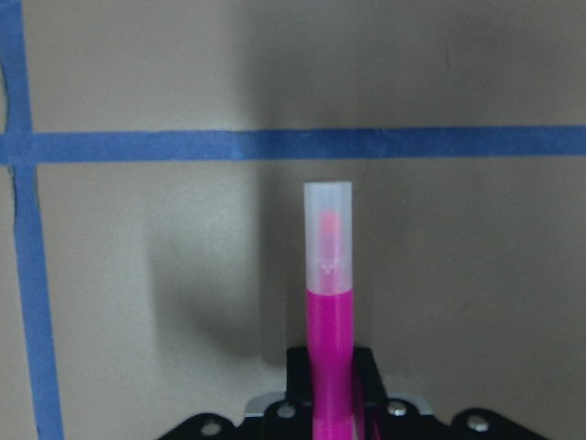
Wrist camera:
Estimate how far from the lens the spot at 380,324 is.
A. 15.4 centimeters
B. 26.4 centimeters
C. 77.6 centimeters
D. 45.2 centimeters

A

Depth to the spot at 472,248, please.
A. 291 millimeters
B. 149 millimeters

B

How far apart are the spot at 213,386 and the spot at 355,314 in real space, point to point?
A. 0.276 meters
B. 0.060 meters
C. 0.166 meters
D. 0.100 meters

B

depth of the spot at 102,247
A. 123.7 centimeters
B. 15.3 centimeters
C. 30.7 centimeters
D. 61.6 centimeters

B

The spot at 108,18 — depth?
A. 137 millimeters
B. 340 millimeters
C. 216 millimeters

A

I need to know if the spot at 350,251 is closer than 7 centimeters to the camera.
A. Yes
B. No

B

